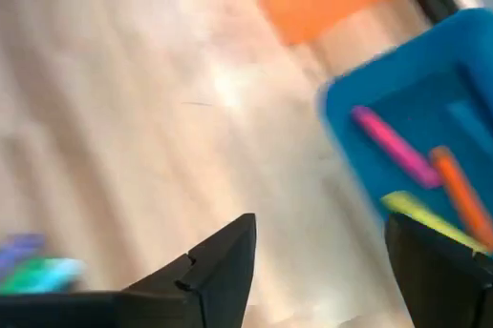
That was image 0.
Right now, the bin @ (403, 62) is 6.2 inches from the gripper tips.
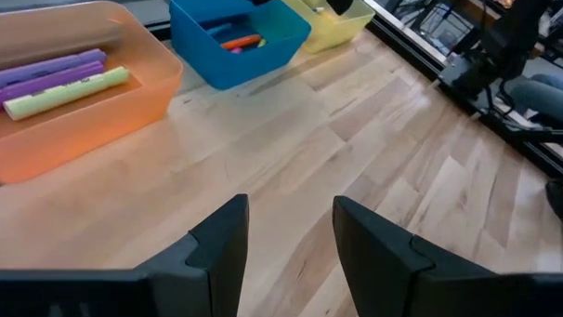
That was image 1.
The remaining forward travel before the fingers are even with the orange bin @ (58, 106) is 7.9 inches.
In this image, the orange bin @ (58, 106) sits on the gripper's left.
